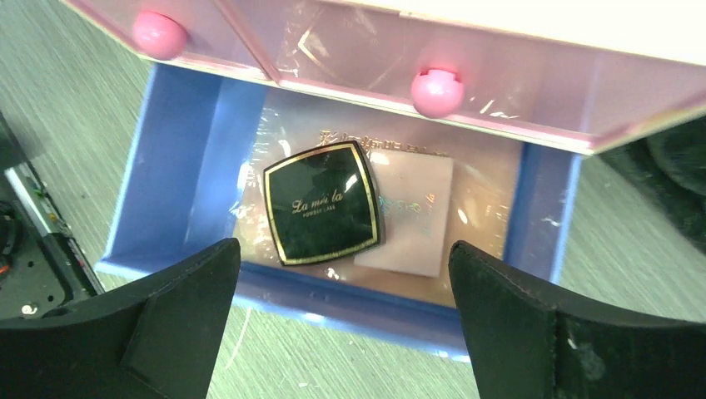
Which of these is closer to the viewer: the black compact or the blue drawer?
Options: the blue drawer | the black compact
Answer: the black compact
Quick check: width of the black compact?
Options: 9 inches | 3 inches | 16 inches | 5 inches
Answer: 3 inches
